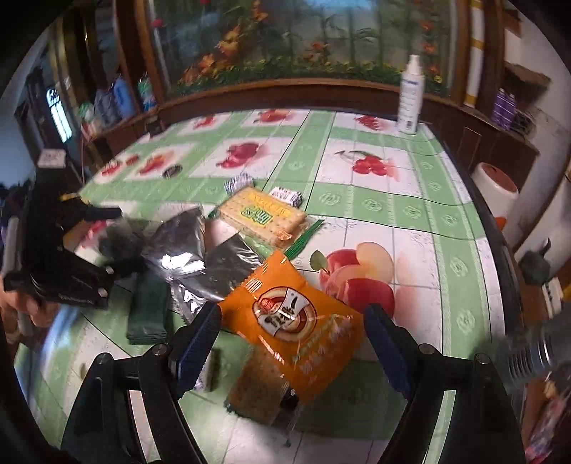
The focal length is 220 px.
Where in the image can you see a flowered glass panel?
(286, 39)

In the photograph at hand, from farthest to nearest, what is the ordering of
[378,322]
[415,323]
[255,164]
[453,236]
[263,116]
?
1. [263,116]
2. [255,164]
3. [453,236]
4. [415,323]
5. [378,322]

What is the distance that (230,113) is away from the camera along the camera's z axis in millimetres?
493

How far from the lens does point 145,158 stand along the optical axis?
39.6cm

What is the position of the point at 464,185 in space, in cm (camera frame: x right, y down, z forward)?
(23.8, -8.3, 22.5)

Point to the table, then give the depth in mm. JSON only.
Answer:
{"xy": [410, 214], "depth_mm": 217}

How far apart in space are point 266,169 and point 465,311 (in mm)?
289

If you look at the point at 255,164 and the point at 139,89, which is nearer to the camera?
the point at 255,164

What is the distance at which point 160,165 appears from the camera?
0.351 m

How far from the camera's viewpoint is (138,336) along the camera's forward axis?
0.475 feet

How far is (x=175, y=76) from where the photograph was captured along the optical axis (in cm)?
95.3

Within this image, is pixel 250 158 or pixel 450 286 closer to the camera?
pixel 450 286

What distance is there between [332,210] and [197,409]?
22.1 cm

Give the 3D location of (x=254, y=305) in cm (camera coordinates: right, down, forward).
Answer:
(-2.2, 3.6, 12.9)

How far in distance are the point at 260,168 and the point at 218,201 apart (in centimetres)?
8.2

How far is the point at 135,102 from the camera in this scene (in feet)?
3.298

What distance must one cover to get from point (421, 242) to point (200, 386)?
228mm

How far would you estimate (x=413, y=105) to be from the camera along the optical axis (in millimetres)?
308

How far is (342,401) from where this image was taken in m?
0.116
